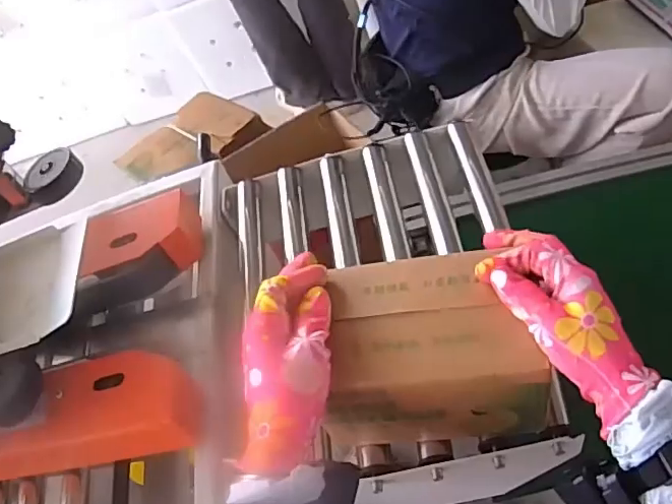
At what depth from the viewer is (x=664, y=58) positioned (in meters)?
0.928

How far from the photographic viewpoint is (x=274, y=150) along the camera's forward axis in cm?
120.0

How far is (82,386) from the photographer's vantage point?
55.0 centimetres

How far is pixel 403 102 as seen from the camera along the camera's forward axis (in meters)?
1.145

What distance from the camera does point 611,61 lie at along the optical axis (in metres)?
0.965

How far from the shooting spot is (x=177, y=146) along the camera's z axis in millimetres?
1295

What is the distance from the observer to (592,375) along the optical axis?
38.0cm

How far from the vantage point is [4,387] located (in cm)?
52.1

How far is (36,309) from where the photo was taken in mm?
540
